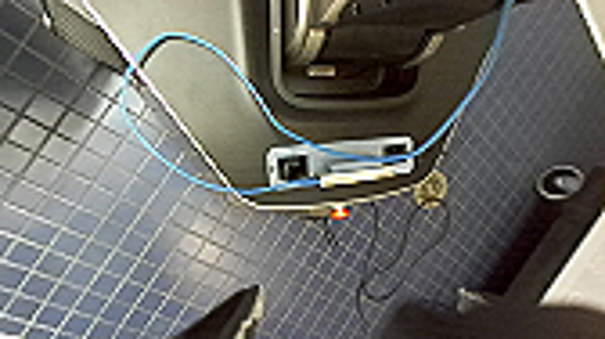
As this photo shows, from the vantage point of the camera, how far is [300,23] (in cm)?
31.2

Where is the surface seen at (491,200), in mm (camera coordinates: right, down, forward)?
(673, 76, 1116)

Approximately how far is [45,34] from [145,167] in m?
0.275

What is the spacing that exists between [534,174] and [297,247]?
94.5cm

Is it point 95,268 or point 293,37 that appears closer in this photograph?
point 293,37

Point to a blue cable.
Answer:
[167, 167]

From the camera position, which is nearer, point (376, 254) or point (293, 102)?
point (293, 102)

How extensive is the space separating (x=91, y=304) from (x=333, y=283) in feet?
1.938

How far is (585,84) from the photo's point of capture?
115.6 centimetres

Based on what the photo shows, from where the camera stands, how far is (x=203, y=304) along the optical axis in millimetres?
777

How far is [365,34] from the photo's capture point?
0.334m

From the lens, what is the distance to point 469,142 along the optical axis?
1.010 meters

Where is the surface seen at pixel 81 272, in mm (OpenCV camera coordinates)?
(-443, 192, 653)

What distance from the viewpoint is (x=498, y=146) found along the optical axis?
3.484 ft

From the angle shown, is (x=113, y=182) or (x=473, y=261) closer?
(x=113, y=182)

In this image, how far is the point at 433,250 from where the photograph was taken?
1067mm

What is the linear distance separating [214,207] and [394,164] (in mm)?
431

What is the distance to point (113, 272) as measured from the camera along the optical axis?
67.7 cm
